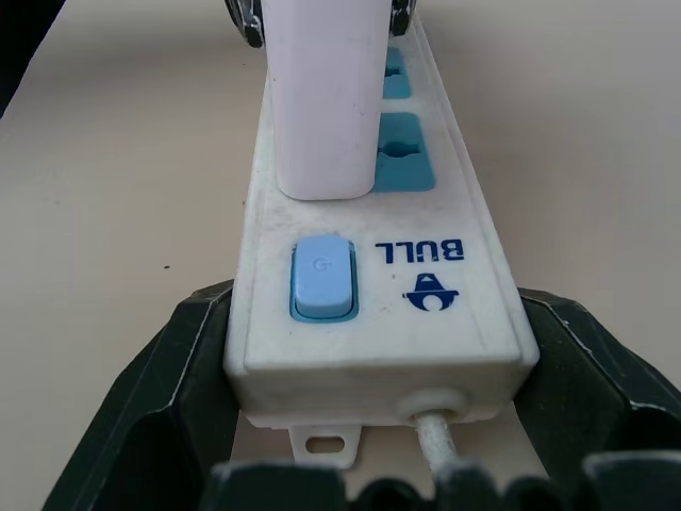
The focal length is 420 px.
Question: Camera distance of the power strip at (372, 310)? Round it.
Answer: 8 centimetres

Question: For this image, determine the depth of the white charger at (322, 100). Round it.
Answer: 8 centimetres

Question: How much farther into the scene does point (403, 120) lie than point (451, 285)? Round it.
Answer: 3 centimetres

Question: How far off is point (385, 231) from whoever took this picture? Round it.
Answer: 9 centimetres

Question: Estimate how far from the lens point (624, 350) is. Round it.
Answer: 6 centimetres

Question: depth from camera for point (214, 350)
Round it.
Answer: 7 centimetres

